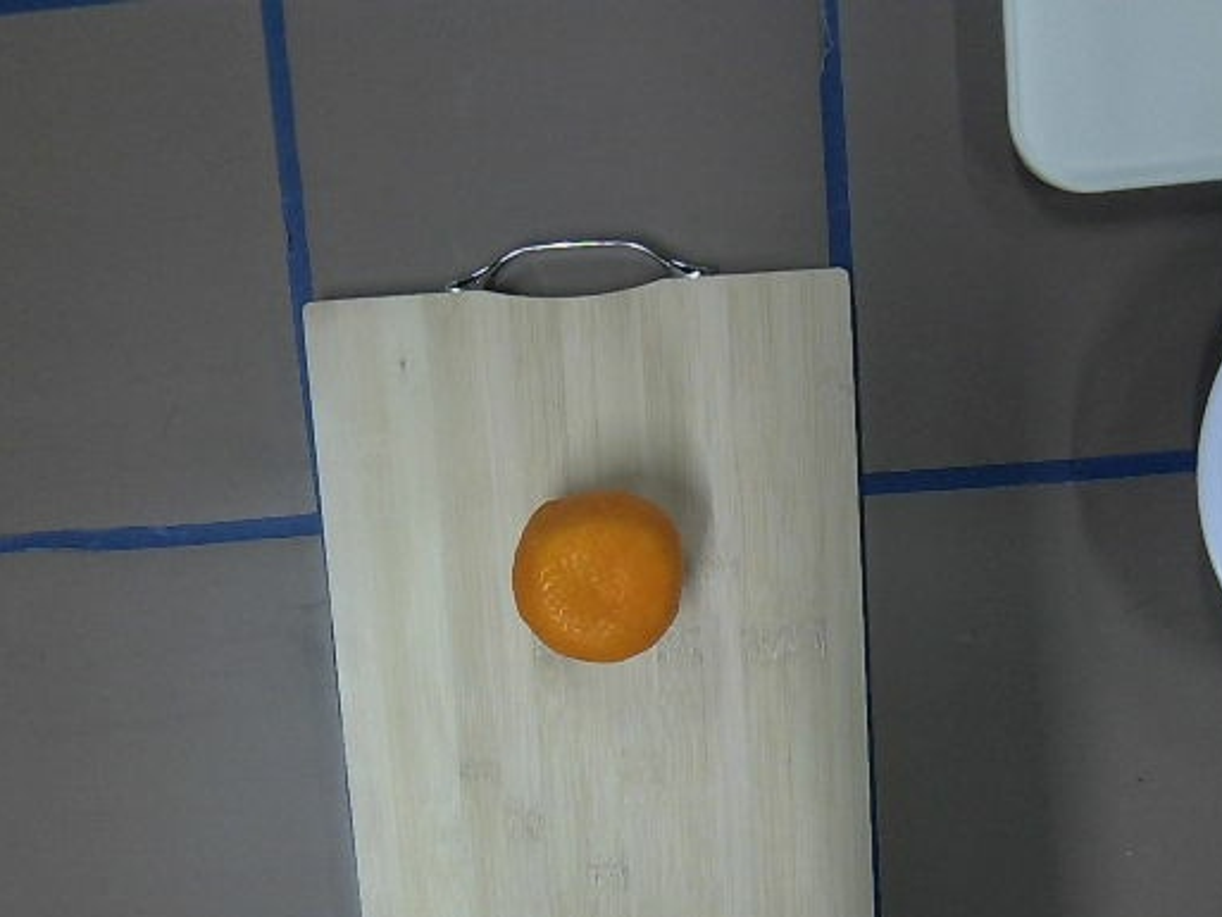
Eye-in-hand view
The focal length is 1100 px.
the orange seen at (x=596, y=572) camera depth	0.43 metres.
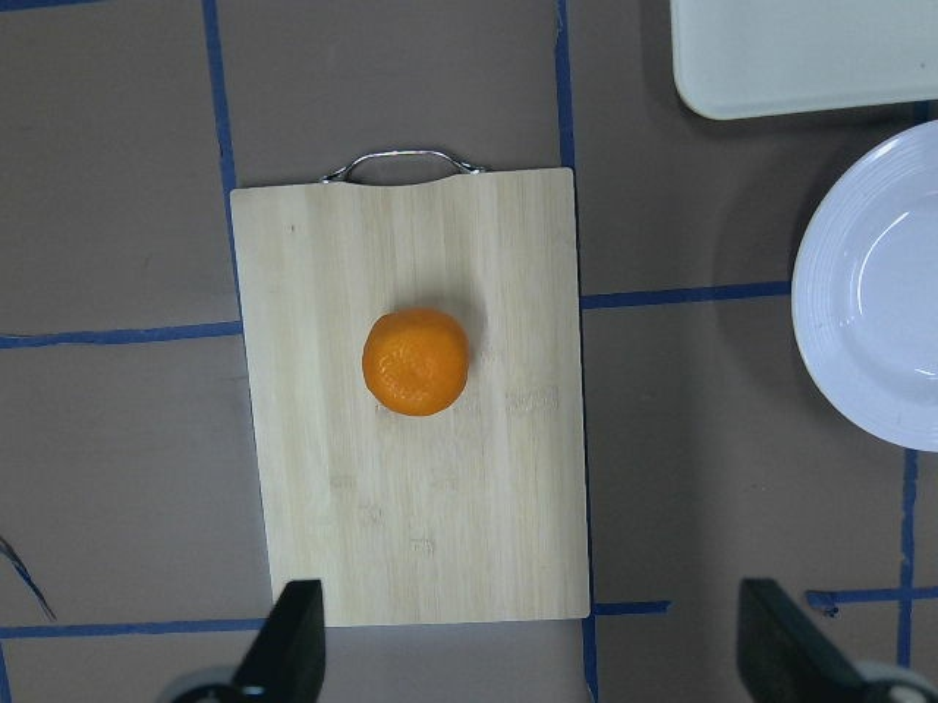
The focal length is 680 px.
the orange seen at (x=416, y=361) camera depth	0.42 metres.
